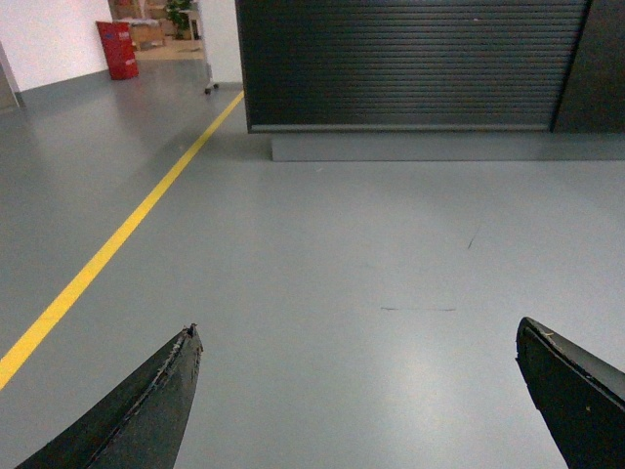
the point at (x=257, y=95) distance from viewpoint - 5.4 feet
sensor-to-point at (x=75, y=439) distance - 0.2 feet
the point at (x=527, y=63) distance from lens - 5.2 feet
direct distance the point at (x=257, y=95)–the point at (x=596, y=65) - 4.6 feet
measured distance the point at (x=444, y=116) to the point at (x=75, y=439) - 6.0 feet
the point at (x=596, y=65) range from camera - 5.3 feet
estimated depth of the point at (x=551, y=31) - 5.1 feet
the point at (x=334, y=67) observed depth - 5.2 feet
